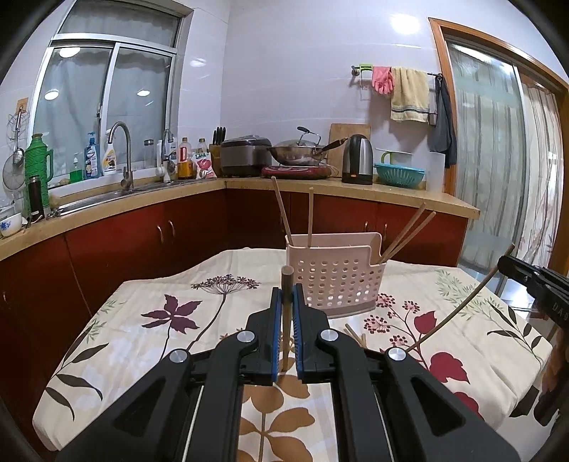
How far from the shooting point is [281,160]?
109.5cm

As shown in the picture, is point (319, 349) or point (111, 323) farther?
point (111, 323)

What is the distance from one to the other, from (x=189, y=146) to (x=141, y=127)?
460mm

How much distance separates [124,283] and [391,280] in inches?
28.01

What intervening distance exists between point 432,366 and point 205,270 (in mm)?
606

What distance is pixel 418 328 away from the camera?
340 millimetres

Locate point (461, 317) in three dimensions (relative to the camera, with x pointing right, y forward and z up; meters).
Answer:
(0.389, 0.344, -0.174)

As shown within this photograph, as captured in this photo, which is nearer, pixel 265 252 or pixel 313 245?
pixel 313 245

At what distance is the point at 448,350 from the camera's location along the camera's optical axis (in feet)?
0.89

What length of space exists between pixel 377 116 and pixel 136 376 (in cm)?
152.9

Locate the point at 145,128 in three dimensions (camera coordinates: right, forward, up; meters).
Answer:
(-1.004, 1.179, 0.795)

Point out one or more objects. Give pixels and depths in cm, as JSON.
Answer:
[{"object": "worktop", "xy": [149, 334], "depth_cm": 31.2}, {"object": "pale pink perforated plastic basket", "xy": [336, 281], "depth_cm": 36.4}]

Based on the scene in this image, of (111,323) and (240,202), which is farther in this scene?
(240,202)

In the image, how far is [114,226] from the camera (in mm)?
562

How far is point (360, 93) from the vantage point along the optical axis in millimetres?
1098

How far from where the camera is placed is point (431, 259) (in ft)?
2.38

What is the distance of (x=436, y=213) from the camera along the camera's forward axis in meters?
0.66

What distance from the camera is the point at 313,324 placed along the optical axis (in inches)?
3.25
